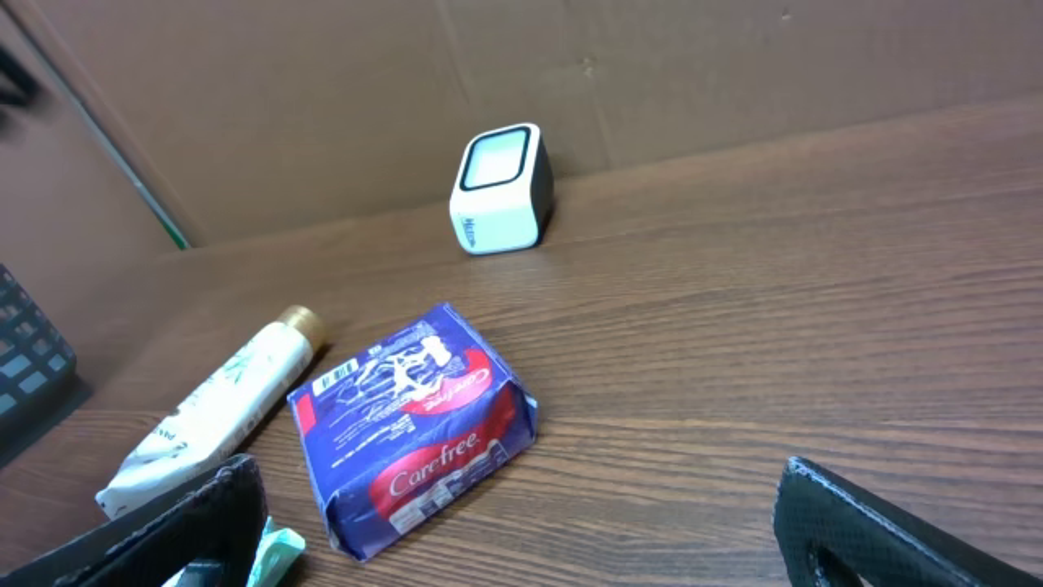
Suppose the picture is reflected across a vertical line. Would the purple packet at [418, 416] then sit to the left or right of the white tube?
left
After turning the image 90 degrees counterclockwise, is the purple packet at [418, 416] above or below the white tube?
above
